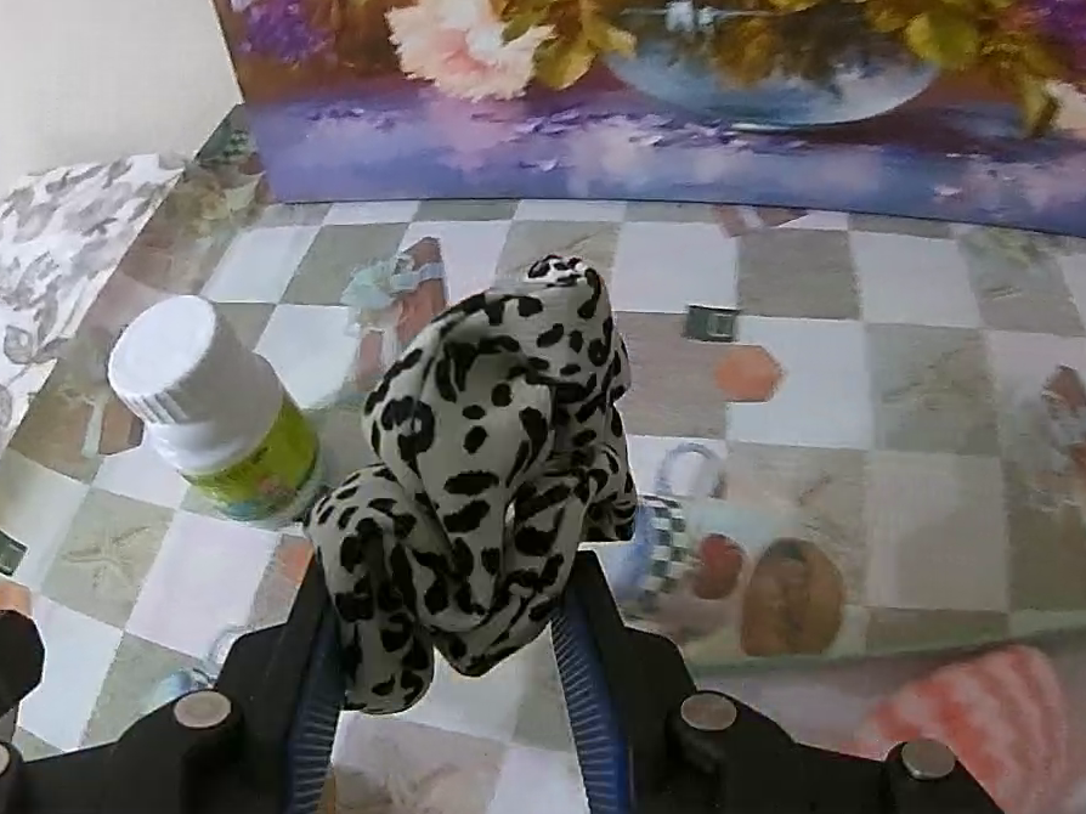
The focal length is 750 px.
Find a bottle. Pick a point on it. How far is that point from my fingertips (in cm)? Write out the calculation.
Where the fingertips would meet: pixel (450, 578), depth ≈ 12.9 cm
Bottle: pixel (219, 413), depth ≈ 26.7 cm
Ahead = object depth − fingertip depth = 26.7 − 12.9 = 13.8 cm
Right of the fingertips ≈ -8.4 cm
Down from the fingertips ≈ -2.1 cm
Distance = √(ahead² + right² + down²) = √(13.8² + (-8.4)² + (-2.1)²) = 16.3 cm
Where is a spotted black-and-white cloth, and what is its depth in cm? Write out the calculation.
Position in the image: (447, 544)
Edge pixels: (370, 395), (566, 575)
Apparent size = √((566 − 370)² + (575 − 395)²) = 266 px
Actual size ≈ 4.0 cm
Distance from the camera = focal length × actual size ÷ apparent size = 750 × 4.0 ÷ 266 = 11.3 cm
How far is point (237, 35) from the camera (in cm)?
40.3
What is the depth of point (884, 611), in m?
0.23
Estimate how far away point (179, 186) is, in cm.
47.7
